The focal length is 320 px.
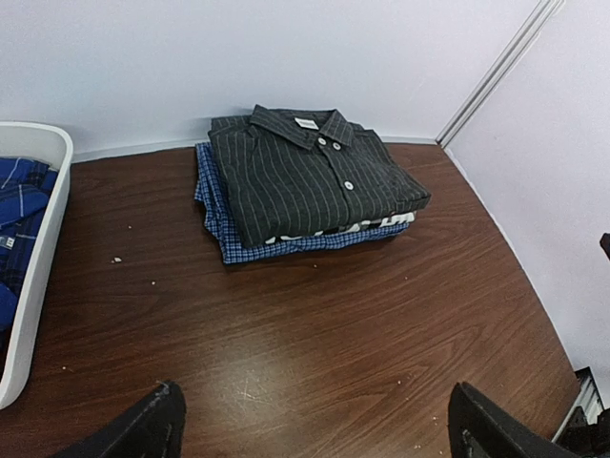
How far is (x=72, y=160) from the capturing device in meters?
0.37

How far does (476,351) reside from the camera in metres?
0.45

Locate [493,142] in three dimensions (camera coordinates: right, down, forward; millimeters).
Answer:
(444, -236, 683)

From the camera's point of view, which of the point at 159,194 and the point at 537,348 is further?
the point at 537,348

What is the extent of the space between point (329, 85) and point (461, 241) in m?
0.38

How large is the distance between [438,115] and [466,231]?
309 millimetres

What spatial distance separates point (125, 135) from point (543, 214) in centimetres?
82.8

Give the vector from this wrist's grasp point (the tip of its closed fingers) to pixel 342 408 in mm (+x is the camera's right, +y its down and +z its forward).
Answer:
(33, 143, 241)

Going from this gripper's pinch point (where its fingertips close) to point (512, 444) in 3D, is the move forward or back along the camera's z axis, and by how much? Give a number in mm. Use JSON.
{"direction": "back", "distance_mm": 39}

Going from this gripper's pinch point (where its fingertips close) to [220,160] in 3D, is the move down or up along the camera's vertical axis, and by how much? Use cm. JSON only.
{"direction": "up", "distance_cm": 14.5}

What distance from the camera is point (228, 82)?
42.5 centimetres

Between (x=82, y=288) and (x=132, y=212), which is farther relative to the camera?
(x=132, y=212)

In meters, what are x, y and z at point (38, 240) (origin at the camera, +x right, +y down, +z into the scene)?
(-0.263, 0.002, 0.230)

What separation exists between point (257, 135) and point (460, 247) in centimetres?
41.8

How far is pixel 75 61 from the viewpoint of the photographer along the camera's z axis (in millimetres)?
283

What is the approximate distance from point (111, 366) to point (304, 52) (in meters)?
0.49

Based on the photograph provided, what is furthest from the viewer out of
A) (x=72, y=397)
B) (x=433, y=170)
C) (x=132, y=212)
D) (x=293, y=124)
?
(x=433, y=170)

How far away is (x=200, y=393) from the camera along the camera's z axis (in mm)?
292

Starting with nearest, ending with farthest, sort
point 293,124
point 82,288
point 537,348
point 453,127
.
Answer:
point 82,288, point 293,124, point 537,348, point 453,127

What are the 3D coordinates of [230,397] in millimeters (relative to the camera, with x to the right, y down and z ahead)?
(-87, 167, 301)

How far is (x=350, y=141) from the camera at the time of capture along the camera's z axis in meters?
0.44

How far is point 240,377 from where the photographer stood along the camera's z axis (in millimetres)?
317

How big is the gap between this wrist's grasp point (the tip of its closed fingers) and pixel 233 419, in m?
0.25

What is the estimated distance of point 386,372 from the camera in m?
0.38

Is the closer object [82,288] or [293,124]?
[82,288]

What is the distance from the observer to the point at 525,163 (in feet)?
2.02

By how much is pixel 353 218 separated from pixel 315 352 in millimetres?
165
